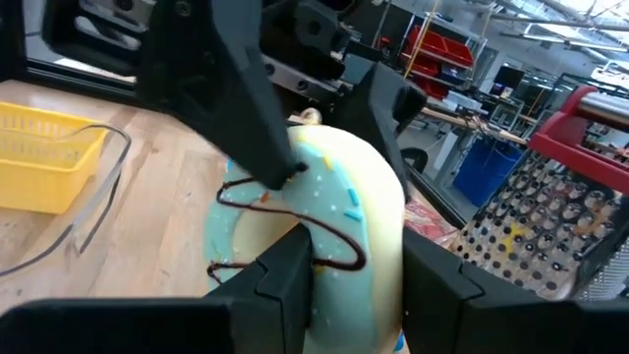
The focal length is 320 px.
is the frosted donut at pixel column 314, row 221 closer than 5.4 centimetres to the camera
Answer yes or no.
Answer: no
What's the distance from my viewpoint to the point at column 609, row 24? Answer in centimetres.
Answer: The depth is 408.9 centimetres.
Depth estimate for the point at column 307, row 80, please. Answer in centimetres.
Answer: 16.1 centimetres.
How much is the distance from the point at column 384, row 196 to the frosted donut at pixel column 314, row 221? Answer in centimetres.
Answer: It comes to 2.0 centimetres.
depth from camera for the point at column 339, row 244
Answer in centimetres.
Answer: Looks like 8.3 centimetres.
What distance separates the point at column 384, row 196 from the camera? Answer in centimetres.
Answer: About 8.5 centimetres from the camera.
